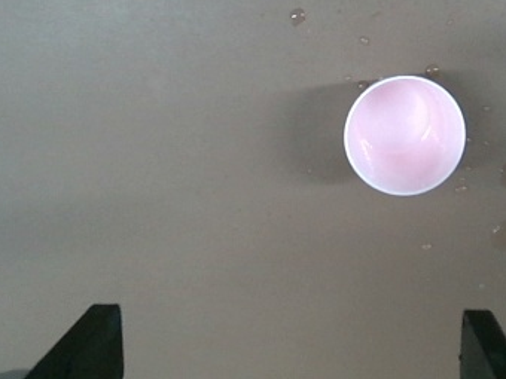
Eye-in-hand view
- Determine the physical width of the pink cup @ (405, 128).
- 0.081 m
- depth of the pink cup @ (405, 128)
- 0.429 m
